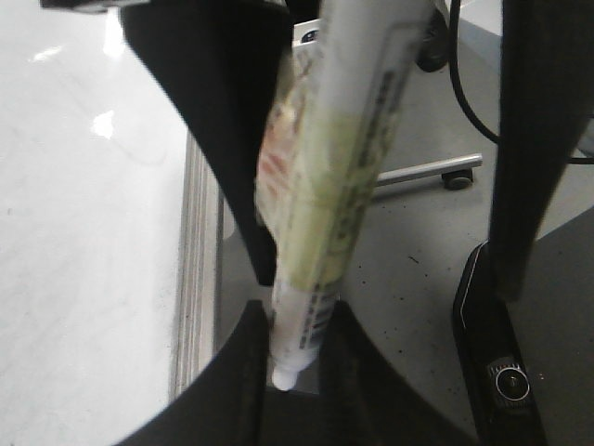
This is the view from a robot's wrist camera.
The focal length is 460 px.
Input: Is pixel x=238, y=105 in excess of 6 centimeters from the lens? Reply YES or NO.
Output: YES.
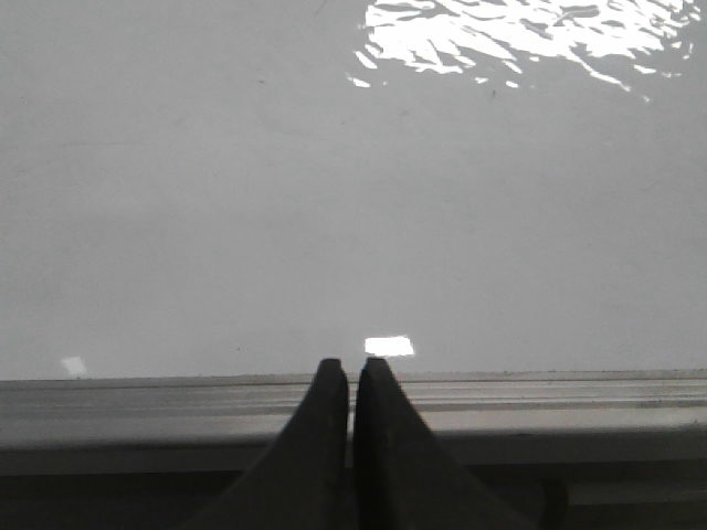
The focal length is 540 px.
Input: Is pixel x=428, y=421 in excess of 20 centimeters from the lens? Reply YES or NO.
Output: NO.
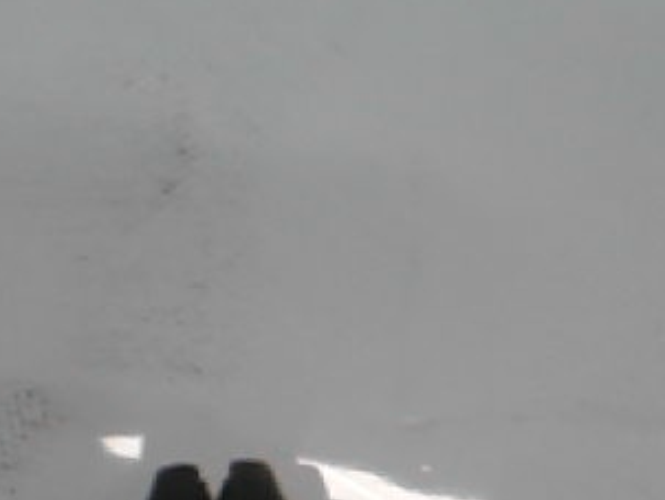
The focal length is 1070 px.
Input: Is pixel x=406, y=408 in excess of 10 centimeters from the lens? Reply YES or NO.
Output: YES.
